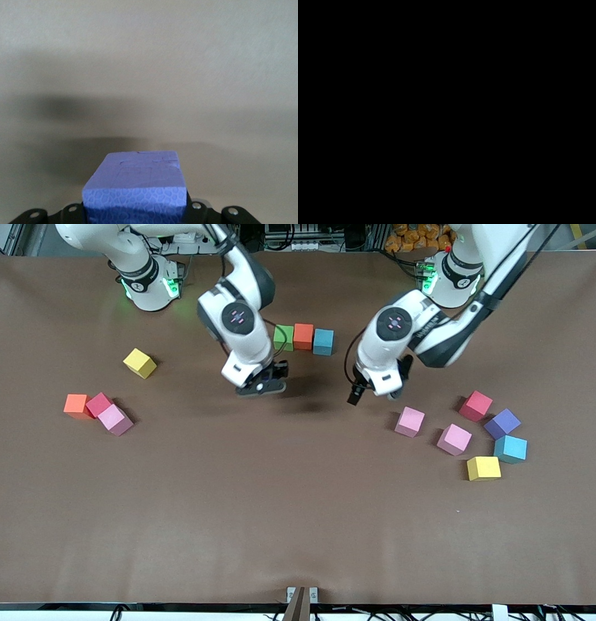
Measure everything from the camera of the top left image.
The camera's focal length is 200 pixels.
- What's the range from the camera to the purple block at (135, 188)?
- 0.106 m
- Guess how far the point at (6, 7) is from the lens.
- 0.237 m
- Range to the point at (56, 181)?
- 0.273 m
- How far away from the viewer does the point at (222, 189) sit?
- 0.256 m
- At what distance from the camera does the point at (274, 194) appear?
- 0.251 m
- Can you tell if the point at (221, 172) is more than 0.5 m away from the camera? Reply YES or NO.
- NO
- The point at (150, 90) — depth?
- 0.239 m
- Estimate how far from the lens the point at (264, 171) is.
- 0.247 m
